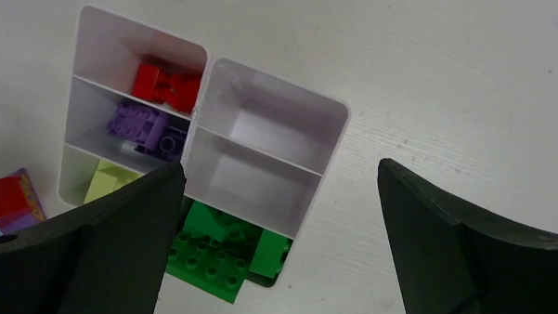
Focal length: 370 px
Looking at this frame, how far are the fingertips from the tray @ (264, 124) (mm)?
About 215 mm.
